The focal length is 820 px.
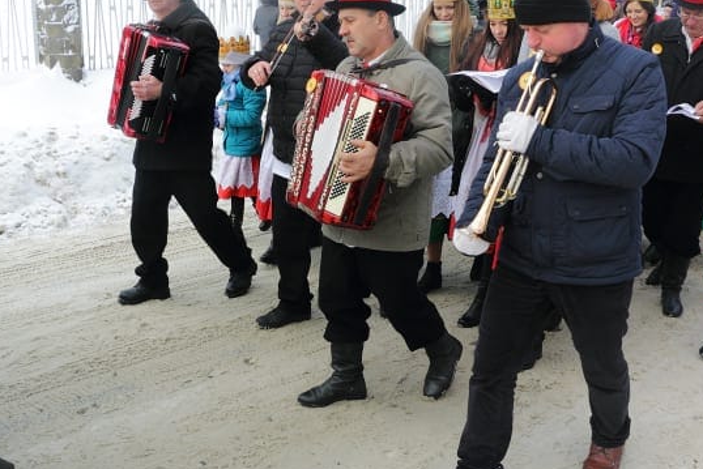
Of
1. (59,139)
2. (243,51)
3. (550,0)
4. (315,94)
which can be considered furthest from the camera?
(59,139)

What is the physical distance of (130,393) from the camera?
4348mm

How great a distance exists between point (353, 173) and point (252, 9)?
13.3 metres

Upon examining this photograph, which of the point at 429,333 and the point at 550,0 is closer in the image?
the point at 550,0

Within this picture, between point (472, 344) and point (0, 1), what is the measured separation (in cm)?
951

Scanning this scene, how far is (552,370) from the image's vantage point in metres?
4.67

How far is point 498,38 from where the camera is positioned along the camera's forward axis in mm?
5213

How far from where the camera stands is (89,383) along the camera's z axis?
14.6 ft

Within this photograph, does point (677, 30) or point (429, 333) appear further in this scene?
point (677, 30)

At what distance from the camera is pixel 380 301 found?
4.16 metres

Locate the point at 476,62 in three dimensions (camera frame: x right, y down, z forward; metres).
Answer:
(0.81, -1.12, 5.33)

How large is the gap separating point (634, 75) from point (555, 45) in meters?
0.30

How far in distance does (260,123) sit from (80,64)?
5.19 meters

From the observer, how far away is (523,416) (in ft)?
13.6

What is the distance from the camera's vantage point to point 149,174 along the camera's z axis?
538cm

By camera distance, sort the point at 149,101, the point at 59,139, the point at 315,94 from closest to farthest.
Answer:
the point at 315,94
the point at 149,101
the point at 59,139

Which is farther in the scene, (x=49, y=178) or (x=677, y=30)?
(x=49, y=178)

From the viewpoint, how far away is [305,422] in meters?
4.08

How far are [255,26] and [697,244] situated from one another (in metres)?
6.67

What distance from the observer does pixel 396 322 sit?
4.18 m

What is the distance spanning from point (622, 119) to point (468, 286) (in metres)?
3.18

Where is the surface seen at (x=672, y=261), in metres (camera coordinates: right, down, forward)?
(2.14, 0.18, 5.55)

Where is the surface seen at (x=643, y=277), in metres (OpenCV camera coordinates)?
(2.20, 0.32, 6.27)
